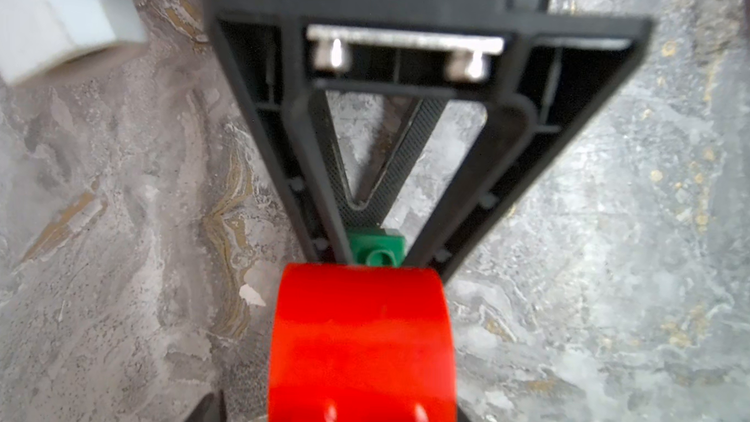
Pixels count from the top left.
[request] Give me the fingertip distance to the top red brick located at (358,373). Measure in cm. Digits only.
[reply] 3.3
